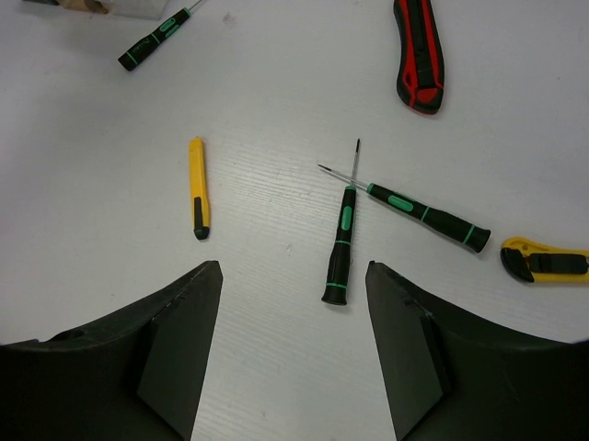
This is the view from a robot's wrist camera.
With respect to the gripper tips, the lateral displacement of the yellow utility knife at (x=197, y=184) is 8.7 cm to the left.
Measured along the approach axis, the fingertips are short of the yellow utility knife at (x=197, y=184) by 16.0 cm.
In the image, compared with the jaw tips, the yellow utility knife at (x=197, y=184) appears higher.
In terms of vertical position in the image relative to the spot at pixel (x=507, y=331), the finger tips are further up.
